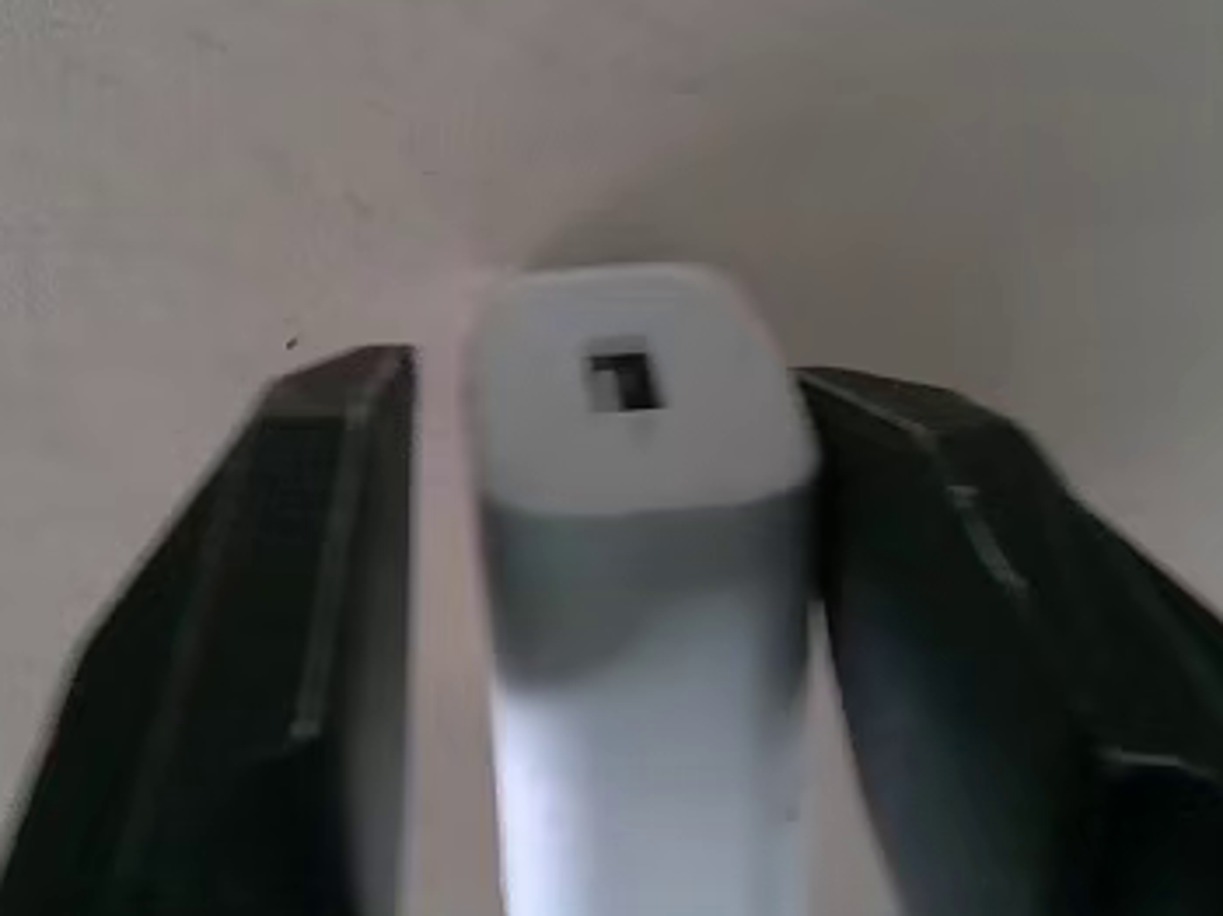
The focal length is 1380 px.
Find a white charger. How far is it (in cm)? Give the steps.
Position in the image: (634, 578)
Edges: (495, 655), (808, 632)
Size in pixels = sqrt((808 - 495)^2 + (655 - 632)^2) = 314 px
Real size: about 2.1 cm
Distance from the camera = focal length * real size / size in pixels = 1380 * 2.1 / 314 = 9.2 cm
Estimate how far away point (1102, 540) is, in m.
0.072
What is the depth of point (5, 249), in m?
0.114
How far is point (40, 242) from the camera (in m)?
0.115
